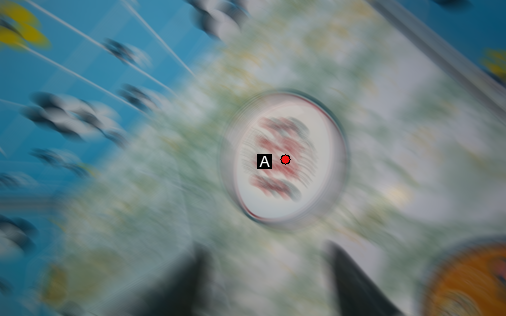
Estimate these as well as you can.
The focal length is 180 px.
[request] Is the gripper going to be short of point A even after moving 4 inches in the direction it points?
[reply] Yes
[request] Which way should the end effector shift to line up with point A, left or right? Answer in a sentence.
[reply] To line up with point A, the gripper must shift right.
